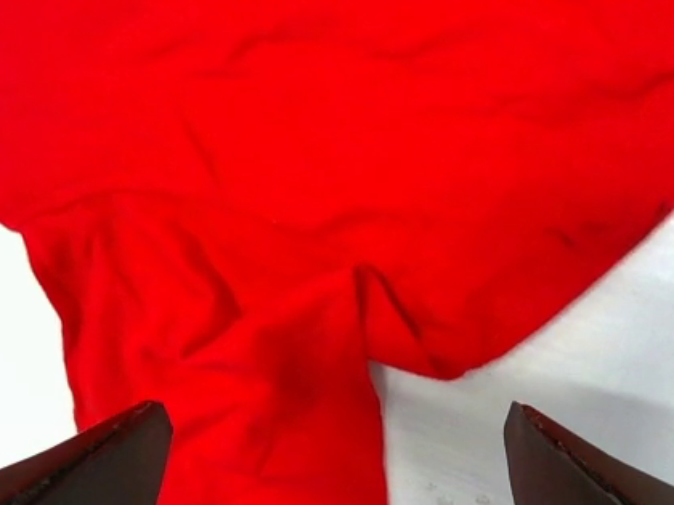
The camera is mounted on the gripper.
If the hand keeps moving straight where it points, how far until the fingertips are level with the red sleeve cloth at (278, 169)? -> 10.3 centimeters
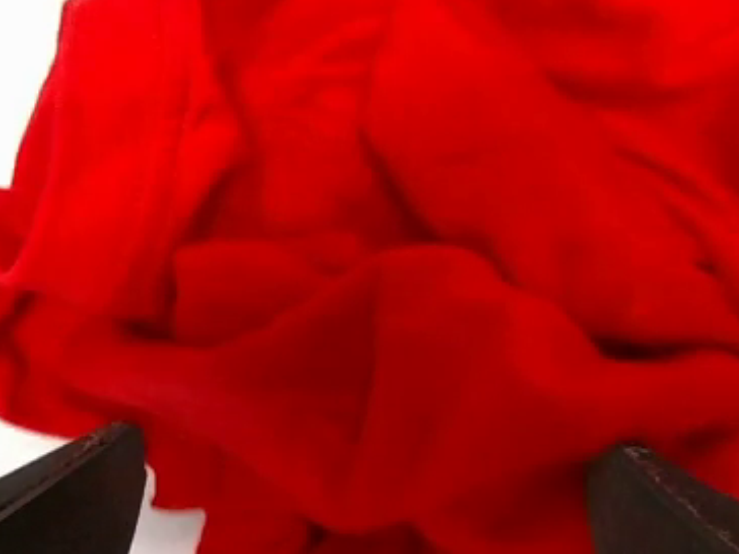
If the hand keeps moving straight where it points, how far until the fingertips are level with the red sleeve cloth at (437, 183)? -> 6.5 centimeters
